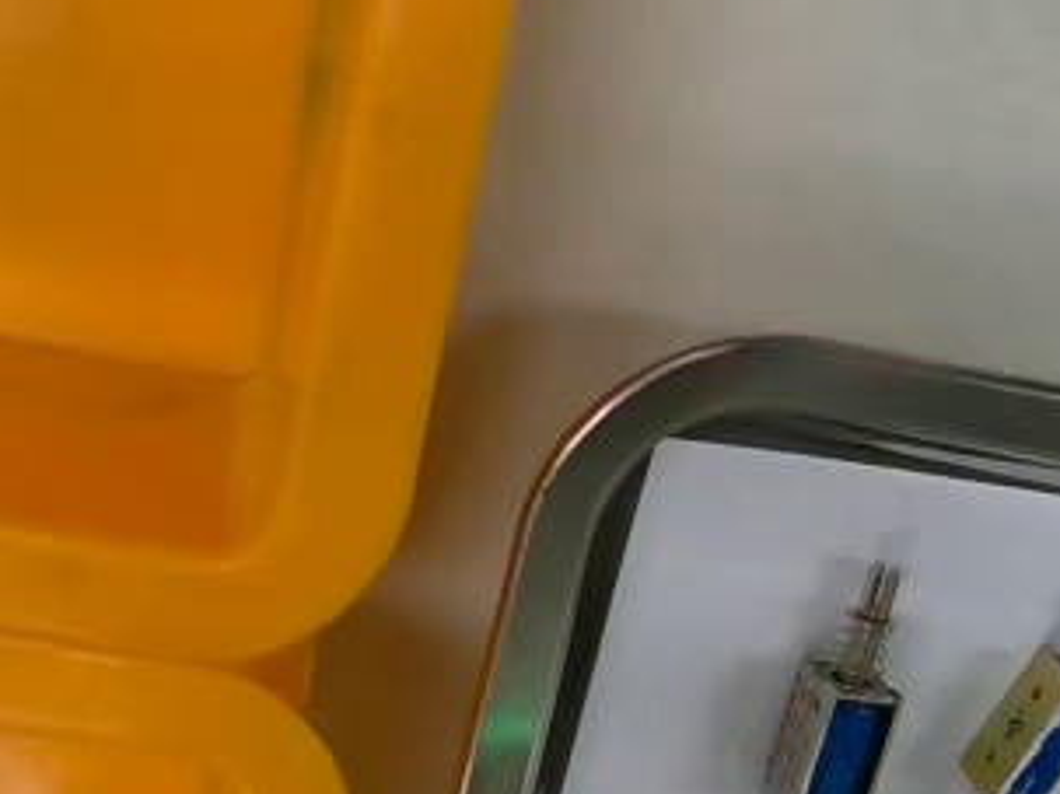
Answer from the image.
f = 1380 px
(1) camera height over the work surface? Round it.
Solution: 23 centimetres.
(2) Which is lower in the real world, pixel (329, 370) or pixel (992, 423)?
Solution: Pixel (992, 423).
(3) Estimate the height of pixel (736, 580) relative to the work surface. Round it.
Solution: 0 centimetres.
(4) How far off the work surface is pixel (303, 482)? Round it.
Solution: 7 centimetres.
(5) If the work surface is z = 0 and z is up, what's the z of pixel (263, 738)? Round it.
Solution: 6 centimetres.
